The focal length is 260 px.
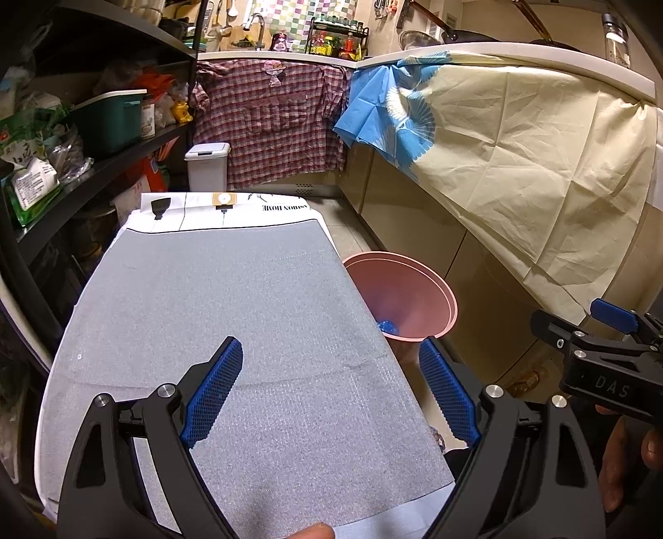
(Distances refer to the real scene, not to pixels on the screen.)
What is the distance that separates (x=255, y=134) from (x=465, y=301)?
117.5cm

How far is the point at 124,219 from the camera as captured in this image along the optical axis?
0.54 metres

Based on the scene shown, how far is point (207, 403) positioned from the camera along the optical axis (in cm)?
7.2

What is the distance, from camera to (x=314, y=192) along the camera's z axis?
4.845ft

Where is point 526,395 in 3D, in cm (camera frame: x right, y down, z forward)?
(39.8, 25.7, 36.1)

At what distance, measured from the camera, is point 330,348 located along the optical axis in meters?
0.30

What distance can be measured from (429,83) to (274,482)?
0.83 meters

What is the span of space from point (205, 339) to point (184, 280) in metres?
0.12

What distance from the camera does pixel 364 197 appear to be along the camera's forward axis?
1095 millimetres

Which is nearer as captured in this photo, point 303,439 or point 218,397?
point 218,397

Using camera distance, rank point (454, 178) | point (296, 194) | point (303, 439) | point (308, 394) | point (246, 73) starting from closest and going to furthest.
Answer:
1. point (303, 439)
2. point (308, 394)
3. point (454, 178)
4. point (246, 73)
5. point (296, 194)

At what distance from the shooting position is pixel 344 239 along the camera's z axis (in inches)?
45.23

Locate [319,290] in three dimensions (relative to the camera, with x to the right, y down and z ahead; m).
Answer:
(-0.019, 0.031, 0.376)

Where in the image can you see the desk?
(232,332)

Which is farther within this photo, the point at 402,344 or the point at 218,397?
the point at 402,344

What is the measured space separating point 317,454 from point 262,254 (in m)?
0.33

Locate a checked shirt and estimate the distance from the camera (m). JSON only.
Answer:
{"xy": [274, 120], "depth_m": 1.095}

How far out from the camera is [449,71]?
1.404 feet

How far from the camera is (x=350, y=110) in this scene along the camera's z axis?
2.915 ft
